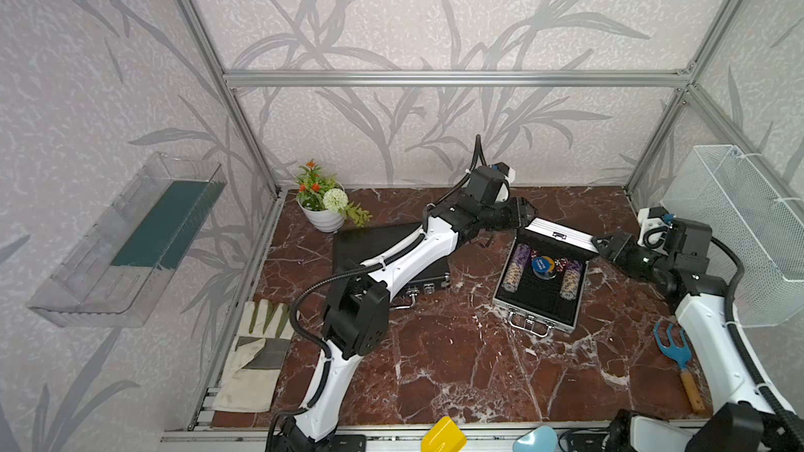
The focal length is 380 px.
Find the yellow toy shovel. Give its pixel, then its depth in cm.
(440, 445), 76.2 cm
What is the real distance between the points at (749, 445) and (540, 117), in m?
0.864
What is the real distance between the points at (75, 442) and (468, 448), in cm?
67.0
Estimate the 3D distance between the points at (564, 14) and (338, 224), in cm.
79.1
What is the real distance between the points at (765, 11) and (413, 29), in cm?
74.1
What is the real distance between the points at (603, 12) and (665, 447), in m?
0.870
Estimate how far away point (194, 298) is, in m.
0.887
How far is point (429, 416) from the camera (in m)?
0.800
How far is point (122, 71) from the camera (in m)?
0.681
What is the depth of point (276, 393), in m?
0.828
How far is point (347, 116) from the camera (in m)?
1.067
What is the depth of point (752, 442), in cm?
39.3
